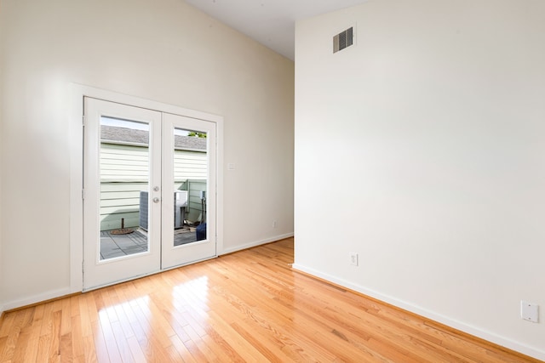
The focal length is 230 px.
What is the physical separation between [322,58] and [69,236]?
11.4 feet

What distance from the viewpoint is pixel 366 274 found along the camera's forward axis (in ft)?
8.32

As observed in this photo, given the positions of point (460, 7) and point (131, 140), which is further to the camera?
point (131, 140)

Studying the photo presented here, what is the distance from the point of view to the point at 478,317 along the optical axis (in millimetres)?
1880

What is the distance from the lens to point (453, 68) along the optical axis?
1999mm

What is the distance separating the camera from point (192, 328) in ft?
6.29

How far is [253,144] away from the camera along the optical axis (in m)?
4.11

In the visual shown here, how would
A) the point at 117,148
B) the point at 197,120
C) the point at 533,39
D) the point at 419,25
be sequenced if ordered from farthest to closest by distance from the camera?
the point at 197,120 → the point at 117,148 → the point at 419,25 → the point at 533,39

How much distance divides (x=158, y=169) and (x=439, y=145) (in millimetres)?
3063

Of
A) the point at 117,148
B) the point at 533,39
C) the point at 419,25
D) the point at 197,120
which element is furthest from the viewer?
the point at 197,120

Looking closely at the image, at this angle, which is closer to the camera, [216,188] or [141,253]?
[141,253]

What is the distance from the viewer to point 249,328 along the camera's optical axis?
75.8 inches

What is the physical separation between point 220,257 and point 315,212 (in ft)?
5.53

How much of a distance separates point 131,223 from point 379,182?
2.87 metres

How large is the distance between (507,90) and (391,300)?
2039 millimetres

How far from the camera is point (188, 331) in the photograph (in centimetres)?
187

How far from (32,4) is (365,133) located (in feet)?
11.4

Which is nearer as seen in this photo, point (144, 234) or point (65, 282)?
point (65, 282)

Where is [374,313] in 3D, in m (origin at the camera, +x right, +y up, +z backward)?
(0.95, -1.23, -2.19)

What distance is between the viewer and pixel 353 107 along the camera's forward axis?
263 cm

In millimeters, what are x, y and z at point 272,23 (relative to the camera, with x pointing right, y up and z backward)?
(6, 2341, -3465)

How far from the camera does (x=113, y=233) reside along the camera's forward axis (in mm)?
2684

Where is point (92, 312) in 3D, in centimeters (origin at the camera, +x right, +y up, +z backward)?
(-163, -119, -213)
